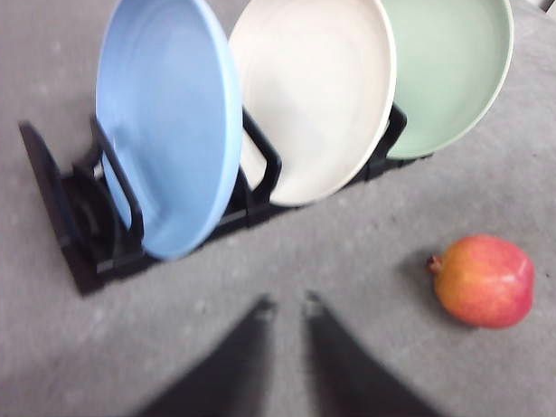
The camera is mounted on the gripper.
Depth check: is the pomegranate at pixel (485, 280) in front of the white plate at pixel (314, 91) from the camera's point of view?

Yes.

Depth-wise, how much farther is the point at (257, 156) than the point at (515, 303)?

Around 71 mm.

how far is the pomegranate at pixel (485, 280) from the white plate at pixel (314, 91) in real life

Around 218 mm.

Is the camera more than 200 mm away from the point at (348, 177)?

Yes.

Answer this for the image: the point at (535, 321) closer to the camera than the point at (339, 378)?

No.

